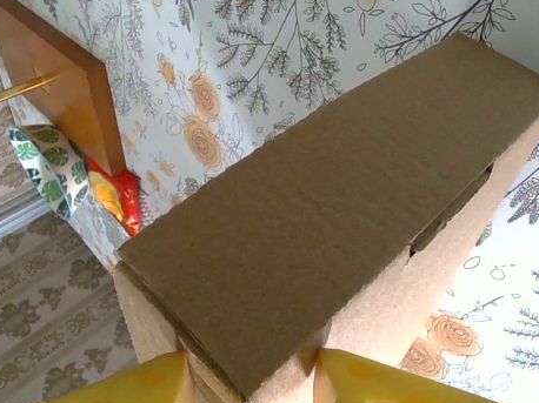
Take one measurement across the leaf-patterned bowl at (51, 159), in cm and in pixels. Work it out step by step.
True size ≈ 9.5 cm
Edge pixels: (25, 126), (81, 200)
Size in pixels = √((81 - 25)² + (200 - 126)²) = 93 px
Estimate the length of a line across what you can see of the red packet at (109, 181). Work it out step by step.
True size ≈ 7.9 cm
Edge pixels: (87, 158), (140, 213)
Size in pixels = √((140 - 87)² + (213 - 158)²) = 76 px
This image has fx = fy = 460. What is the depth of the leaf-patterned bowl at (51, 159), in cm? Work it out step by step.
Depth = focal length × true size / size in pixels = 460 × 9.5 / 93 = 47.0 cm
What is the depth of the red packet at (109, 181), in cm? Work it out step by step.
Depth = focal length × true size / size in pixels = 460 × 7.9 / 76 = 47.8 cm
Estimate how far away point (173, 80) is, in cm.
31.1
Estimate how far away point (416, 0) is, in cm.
16.3
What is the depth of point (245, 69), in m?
0.251
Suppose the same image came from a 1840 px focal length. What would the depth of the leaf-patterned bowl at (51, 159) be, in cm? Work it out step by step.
Depth = focal length × true size / size in pixels = 1840 × 9.5 / 93 = 188.0 cm
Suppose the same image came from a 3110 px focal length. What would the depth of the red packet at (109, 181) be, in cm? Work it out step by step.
Depth = focal length × true size / size in pixels = 3110 × 7.9 / 76 = 323.3 cm
